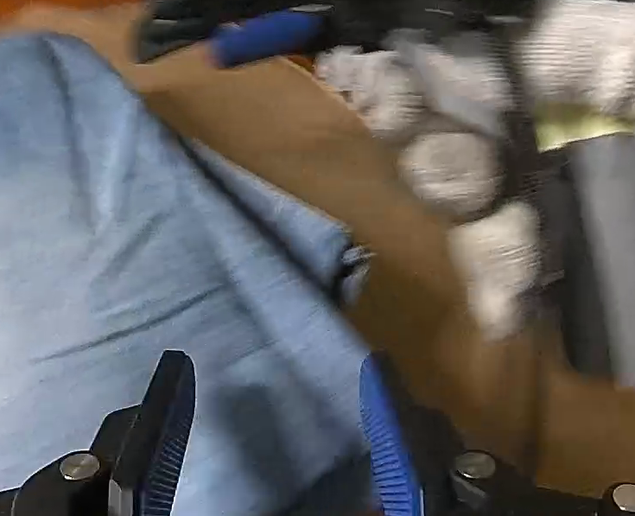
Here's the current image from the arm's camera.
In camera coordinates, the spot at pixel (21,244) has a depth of 16.8 centimeters.
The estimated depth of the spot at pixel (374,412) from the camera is 11.3 centimeters.
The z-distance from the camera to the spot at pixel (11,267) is 16.3 centimeters.
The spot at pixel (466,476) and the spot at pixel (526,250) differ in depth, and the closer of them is the spot at pixel (466,476).
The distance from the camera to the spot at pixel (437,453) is 9.1 centimeters.
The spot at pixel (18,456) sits 13.1 centimeters from the camera.
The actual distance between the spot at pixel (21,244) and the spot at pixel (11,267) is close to 1.0 centimeters.
